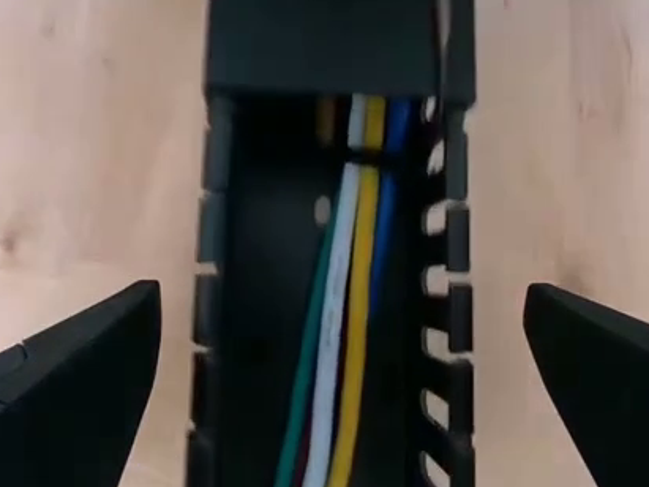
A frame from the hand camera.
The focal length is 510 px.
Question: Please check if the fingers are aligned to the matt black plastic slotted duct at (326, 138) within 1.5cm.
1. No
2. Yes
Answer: 1.

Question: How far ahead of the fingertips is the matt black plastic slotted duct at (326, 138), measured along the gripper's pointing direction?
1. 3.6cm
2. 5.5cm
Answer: 1.

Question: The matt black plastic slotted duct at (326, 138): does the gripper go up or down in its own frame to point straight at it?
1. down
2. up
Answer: 2.

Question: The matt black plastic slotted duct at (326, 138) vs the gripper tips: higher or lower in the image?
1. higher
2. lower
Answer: 1.

